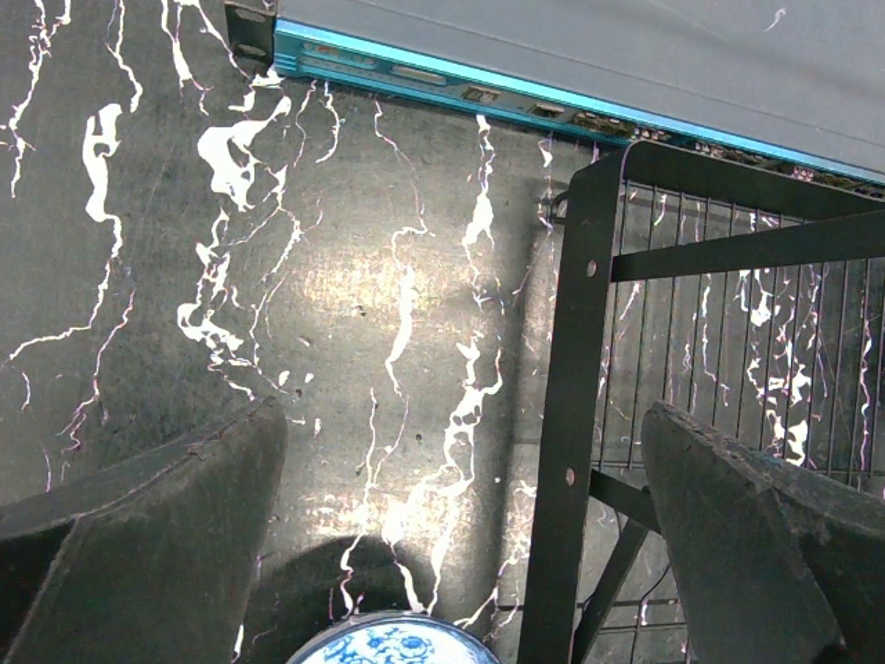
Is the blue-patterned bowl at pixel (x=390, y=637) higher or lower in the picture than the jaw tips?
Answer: Lower.
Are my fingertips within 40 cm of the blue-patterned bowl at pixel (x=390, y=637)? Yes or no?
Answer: Yes.
